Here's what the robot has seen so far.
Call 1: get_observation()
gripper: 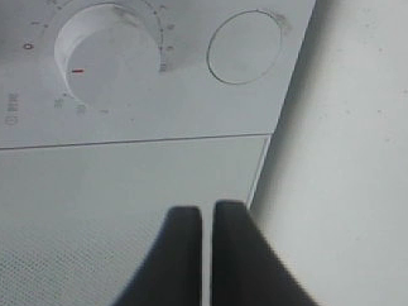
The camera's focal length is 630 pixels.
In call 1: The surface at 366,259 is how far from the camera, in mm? 269
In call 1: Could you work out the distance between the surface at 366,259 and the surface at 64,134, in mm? 135
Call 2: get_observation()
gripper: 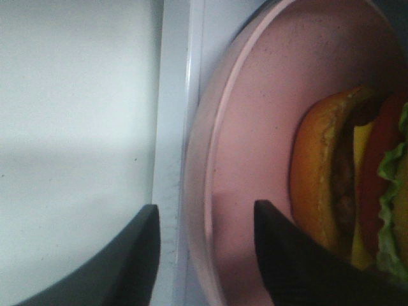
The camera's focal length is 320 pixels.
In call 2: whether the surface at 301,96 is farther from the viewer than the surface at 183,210 Yes
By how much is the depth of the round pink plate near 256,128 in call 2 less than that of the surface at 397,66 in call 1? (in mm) 64
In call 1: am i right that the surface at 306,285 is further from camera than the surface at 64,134 Yes
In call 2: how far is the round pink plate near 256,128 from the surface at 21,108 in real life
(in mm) 122
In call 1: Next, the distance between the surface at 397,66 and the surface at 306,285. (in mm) 116
